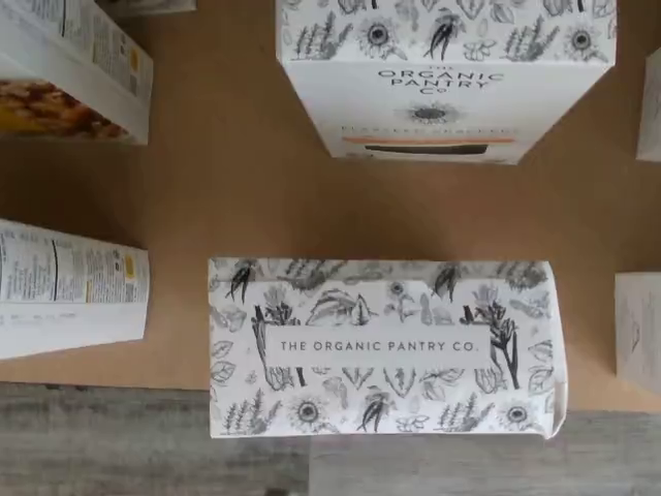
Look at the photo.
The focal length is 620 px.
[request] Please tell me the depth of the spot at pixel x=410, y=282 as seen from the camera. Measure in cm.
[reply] about 21.0 centimetres
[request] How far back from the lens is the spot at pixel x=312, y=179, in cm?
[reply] about 40.8 centimetres
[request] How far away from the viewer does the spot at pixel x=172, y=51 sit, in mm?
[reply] about 422 millimetres
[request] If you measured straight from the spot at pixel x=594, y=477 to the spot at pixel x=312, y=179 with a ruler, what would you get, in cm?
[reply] about 29.4 centimetres
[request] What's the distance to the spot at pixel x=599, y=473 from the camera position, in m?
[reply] about 0.452 metres
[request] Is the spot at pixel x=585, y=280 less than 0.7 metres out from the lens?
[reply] yes
